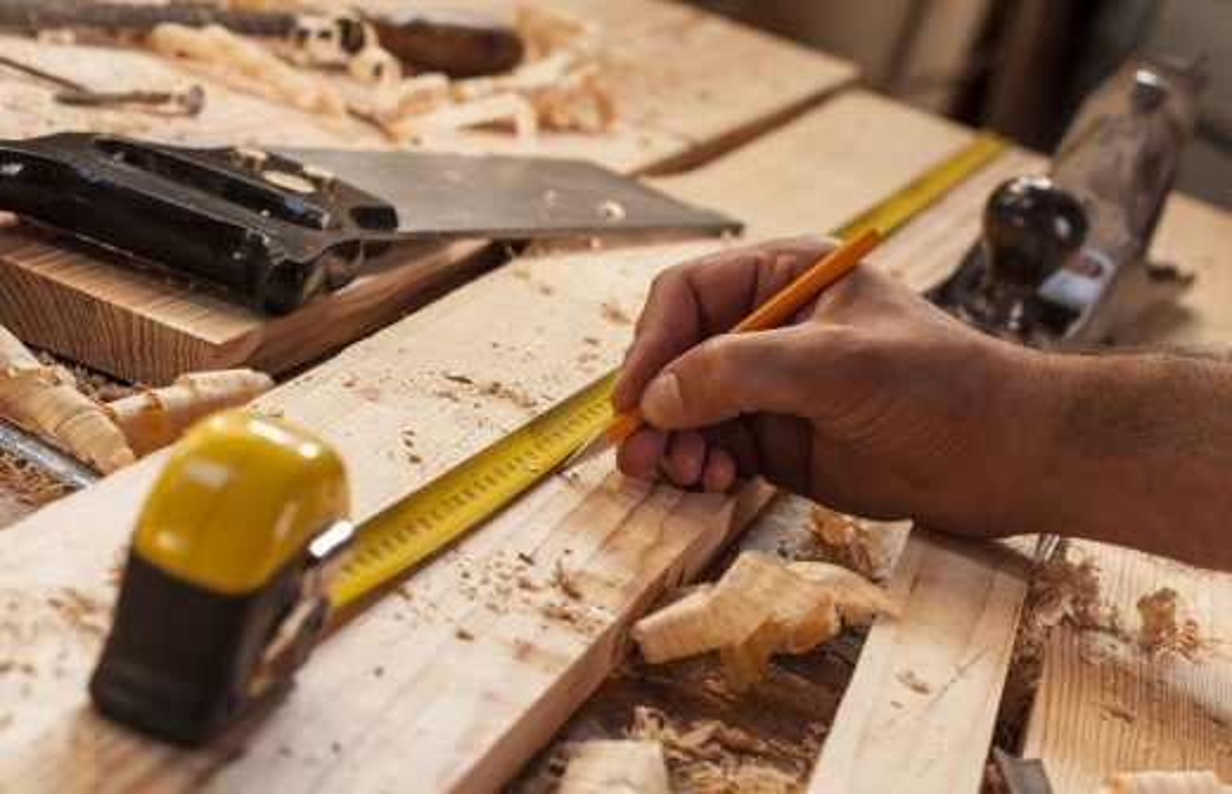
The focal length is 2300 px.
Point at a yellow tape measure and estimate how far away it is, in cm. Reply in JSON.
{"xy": [562, 432], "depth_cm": 89.2}
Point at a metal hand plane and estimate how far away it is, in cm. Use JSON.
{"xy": [1086, 219], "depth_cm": 115.0}
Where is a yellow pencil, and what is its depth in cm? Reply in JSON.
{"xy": [747, 325], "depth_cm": 88.8}
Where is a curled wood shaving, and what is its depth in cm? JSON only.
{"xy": [759, 615], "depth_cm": 80.5}
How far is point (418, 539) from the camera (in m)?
0.788
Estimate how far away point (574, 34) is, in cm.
142.5
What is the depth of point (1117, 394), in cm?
86.9
